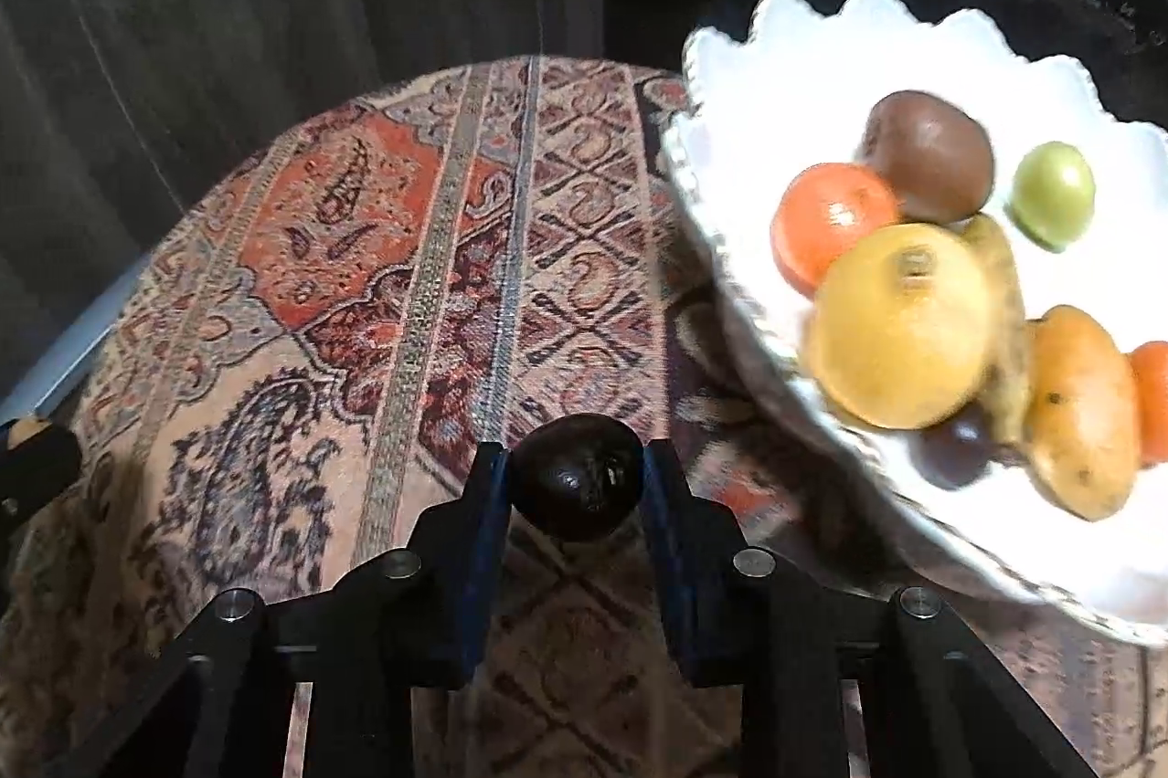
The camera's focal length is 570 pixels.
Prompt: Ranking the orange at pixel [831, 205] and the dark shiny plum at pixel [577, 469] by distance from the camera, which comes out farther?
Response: orange

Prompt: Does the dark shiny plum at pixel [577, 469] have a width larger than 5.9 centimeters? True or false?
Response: False.

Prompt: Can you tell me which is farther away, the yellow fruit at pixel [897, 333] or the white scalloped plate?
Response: white scalloped plate

